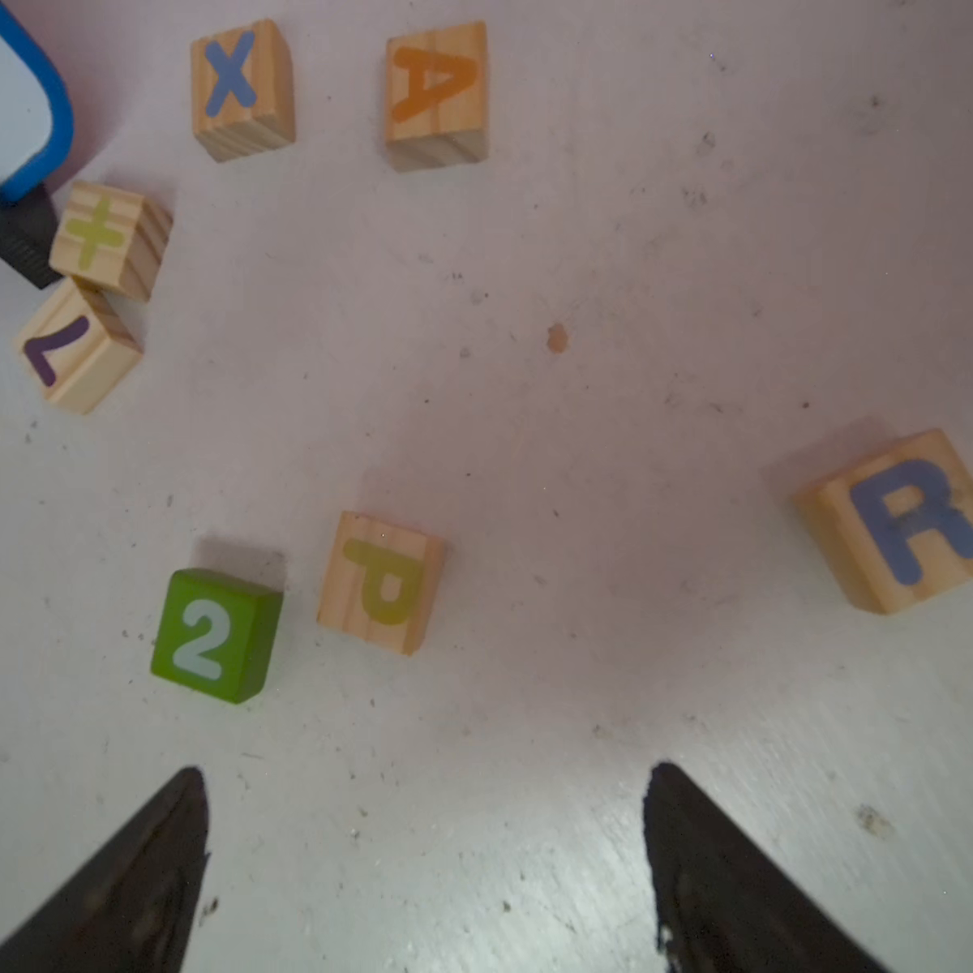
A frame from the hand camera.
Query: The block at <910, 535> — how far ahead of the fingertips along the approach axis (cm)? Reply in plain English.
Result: About 4.6 centimeters, forward only.
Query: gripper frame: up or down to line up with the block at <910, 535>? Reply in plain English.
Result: Shift up.
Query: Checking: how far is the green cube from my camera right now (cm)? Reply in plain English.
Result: The green cube sits about 16.1 centimeters away.
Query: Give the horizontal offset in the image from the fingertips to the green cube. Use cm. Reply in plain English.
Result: Best guess: 6.6 centimeters to the left.
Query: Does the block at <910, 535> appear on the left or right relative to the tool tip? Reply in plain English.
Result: Right, judging by the image.
